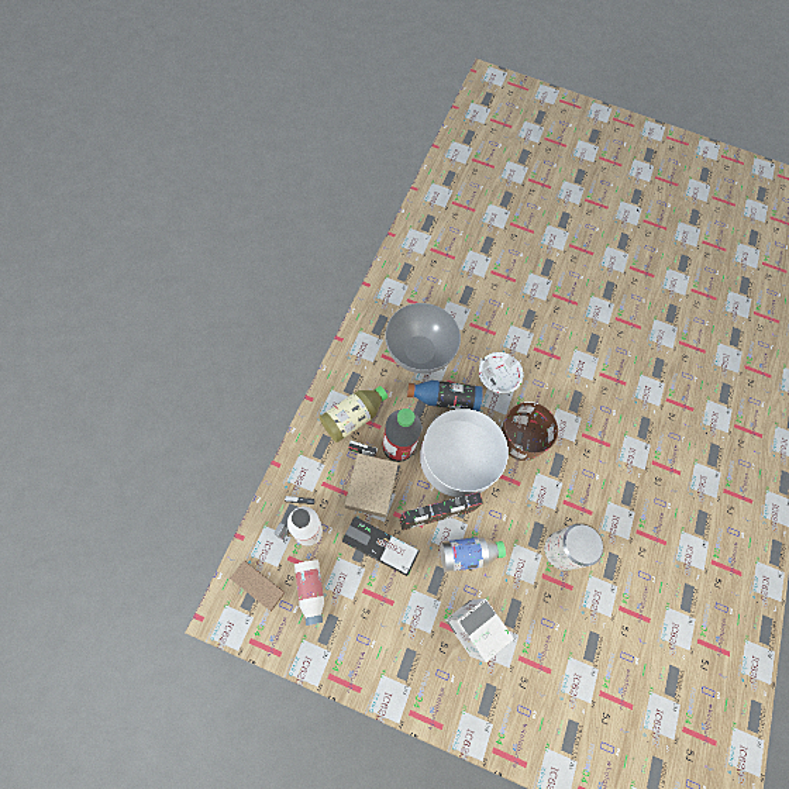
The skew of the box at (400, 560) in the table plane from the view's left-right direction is 27 deg.
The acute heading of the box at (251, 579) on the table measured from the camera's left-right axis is 35 deg.
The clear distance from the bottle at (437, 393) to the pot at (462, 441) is 15 mm.
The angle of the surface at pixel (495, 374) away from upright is 90 deg.
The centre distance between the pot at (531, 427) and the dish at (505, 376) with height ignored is 141 mm.
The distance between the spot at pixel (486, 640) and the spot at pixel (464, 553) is 164 mm.
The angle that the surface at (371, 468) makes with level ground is 0 deg.
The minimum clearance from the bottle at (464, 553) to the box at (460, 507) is 41 mm.
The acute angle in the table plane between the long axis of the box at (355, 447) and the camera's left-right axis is 17 deg.
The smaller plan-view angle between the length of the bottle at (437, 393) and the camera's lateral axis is 7 deg.
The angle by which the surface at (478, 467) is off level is 0 deg.
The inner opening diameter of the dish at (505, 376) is 86 mm.
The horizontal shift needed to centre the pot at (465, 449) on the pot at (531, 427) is 141 mm.
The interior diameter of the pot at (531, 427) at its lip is 104 mm.
